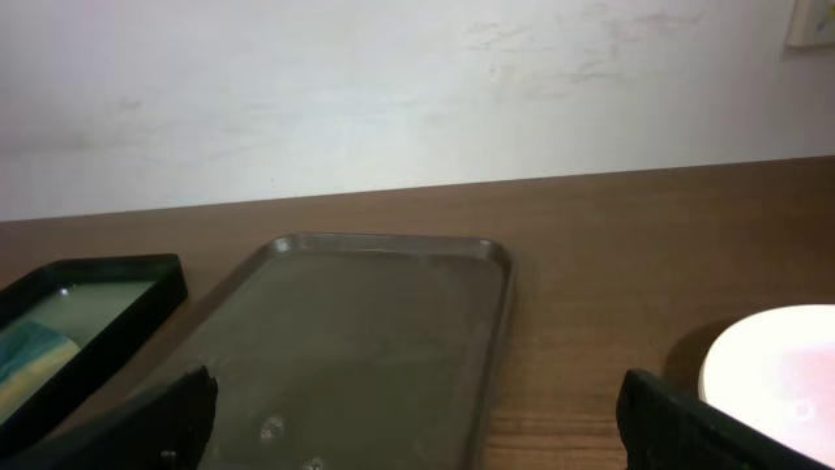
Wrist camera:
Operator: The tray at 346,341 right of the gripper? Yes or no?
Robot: No
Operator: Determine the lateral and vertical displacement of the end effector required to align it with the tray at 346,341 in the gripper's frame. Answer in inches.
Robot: Left 2.3 in, then down 6.4 in
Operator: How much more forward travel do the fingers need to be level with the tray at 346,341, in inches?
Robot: Approximately 8.6 in
